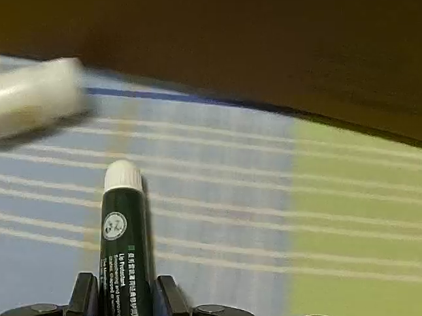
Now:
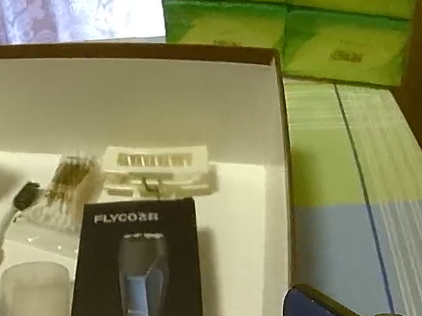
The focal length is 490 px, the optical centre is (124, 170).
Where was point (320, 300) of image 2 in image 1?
on the gripper
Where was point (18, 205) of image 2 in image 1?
out of view
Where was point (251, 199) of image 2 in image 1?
out of view
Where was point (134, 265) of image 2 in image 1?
out of view
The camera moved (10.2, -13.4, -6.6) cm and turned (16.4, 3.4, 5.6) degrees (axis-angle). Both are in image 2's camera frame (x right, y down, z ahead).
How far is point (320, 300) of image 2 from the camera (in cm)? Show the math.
Same point in image 1: it moves with the camera, so can't triangulate
Depth by eye ≈ 11.4 cm
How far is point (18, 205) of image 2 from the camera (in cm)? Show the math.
Same point in image 1: out of view, so can't triangulate
Depth by eye ≈ 40.6 cm
